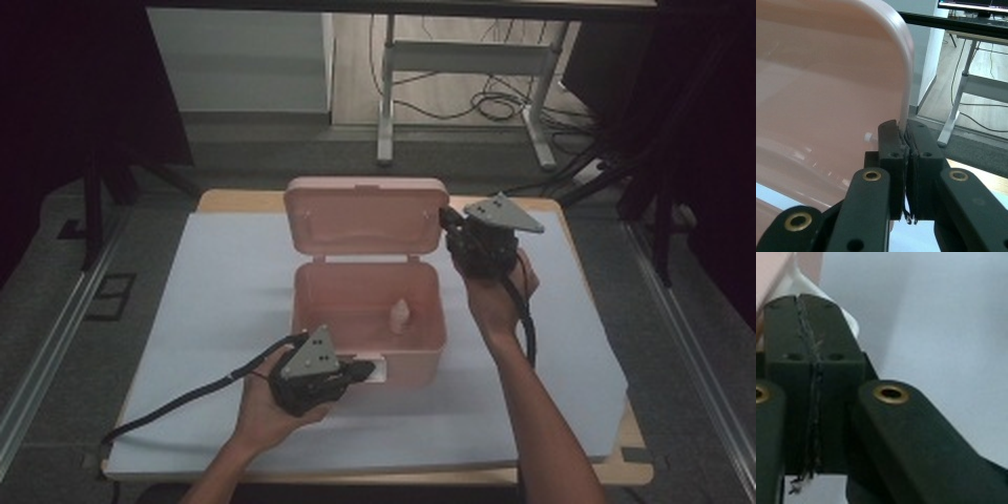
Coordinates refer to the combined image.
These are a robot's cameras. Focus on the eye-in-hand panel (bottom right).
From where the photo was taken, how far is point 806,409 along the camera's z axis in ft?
0.277

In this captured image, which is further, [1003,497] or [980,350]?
[980,350]

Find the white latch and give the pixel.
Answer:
[806,283]

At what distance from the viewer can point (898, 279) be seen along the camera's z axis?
0.290 m

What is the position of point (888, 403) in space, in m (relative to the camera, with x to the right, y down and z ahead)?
(0.001, 0.004, 0.077)

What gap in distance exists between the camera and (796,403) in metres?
0.084

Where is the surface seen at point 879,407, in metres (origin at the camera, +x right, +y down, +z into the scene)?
(-0.001, 0.005, 0.076)

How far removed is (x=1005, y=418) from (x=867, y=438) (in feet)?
0.588

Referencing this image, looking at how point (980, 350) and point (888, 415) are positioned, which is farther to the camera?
point (980, 350)

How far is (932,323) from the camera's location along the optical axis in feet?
0.894

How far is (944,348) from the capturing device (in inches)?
10.31

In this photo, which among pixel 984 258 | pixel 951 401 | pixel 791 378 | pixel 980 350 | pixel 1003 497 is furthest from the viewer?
pixel 984 258

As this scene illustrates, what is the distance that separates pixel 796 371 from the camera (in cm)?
8.1

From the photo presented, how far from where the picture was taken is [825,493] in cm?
19.7

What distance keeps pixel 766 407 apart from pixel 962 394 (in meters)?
0.186

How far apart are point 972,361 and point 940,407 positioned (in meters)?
0.040

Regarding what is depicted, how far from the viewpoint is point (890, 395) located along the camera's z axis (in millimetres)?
83
